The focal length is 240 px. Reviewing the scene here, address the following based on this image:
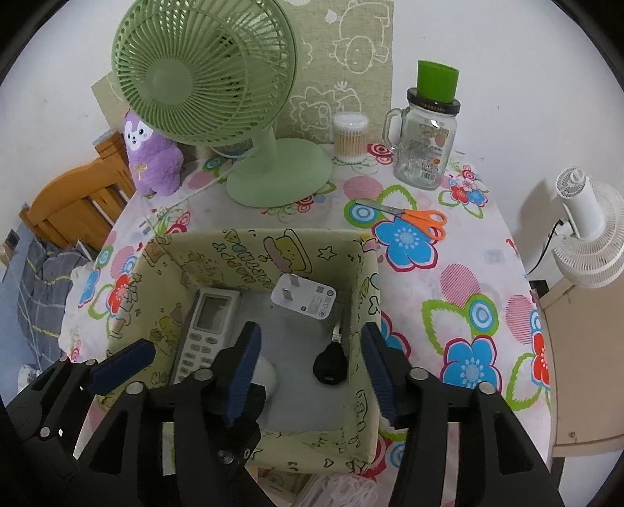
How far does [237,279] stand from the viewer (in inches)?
8.64

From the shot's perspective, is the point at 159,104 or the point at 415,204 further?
the point at 415,204

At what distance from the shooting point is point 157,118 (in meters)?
0.18

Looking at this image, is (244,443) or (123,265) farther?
(123,265)

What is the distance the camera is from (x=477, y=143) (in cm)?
36.4

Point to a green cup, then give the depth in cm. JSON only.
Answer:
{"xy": [437, 82], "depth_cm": 18.7}

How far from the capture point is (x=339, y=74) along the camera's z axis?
300 millimetres

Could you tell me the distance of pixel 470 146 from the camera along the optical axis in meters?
0.37

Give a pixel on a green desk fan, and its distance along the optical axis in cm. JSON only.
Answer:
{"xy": [218, 90], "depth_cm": 15.3}

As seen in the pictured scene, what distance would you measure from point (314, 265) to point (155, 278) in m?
0.15

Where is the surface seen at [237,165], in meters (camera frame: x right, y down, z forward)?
(-0.121, -0.169, 0.363)

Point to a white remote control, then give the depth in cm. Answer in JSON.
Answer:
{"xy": [209, 332], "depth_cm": 20.9}

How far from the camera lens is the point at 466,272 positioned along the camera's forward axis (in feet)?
0.80

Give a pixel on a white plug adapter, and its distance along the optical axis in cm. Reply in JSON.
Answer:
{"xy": [304, 298], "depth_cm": 17.9}

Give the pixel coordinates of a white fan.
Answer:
(585, 234)

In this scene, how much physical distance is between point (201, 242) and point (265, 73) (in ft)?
0.50

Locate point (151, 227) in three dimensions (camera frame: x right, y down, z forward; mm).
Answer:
(-274, -69, 346)

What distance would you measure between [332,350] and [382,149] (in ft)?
1.18

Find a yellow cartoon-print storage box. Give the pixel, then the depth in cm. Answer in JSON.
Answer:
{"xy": [250, 250], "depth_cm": 18.9}

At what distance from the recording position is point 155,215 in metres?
0.36

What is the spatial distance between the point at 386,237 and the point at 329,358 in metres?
0.16

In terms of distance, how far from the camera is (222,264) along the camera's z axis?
0.20m

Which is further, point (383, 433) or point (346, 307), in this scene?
point (346, 307)
